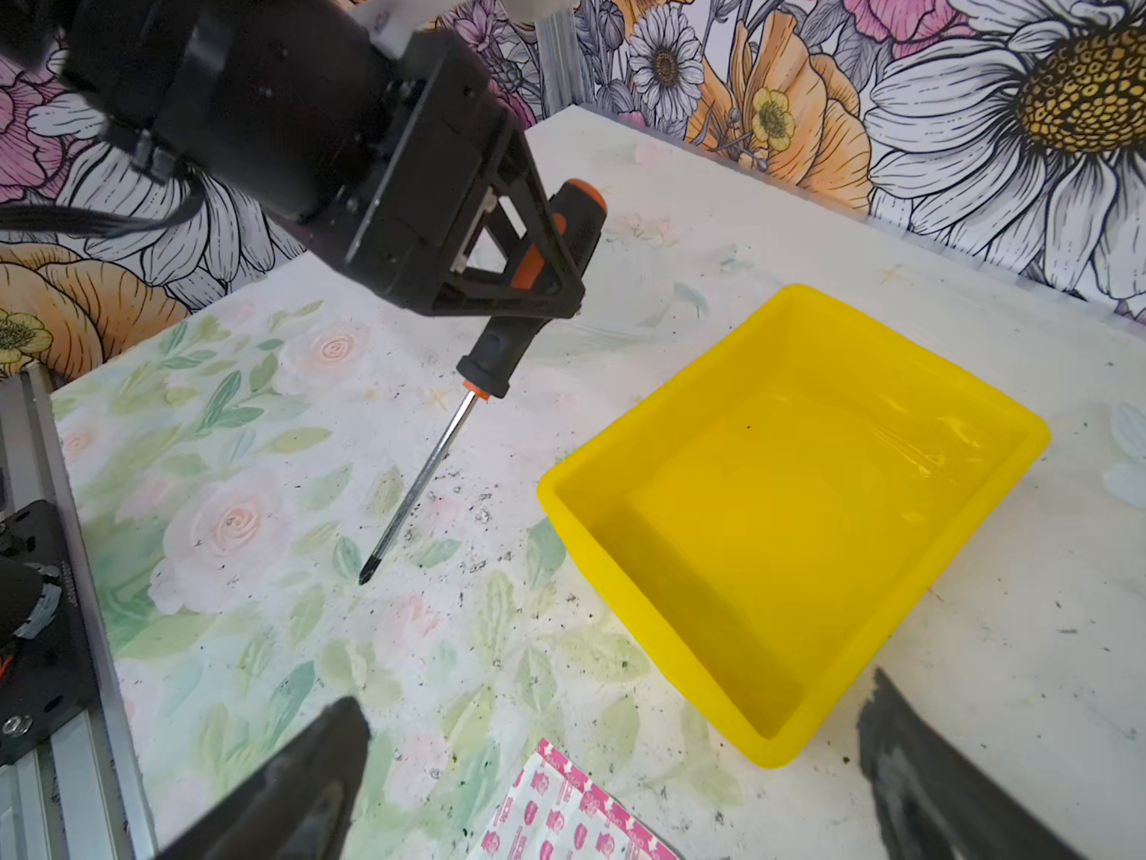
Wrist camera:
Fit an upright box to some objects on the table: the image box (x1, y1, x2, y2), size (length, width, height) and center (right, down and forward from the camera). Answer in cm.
- yellow plastic bin: [539, 286, 1050, 767]; [24.1, 17.5, 7.7]; [12.5, 3.9, 30.1] cm

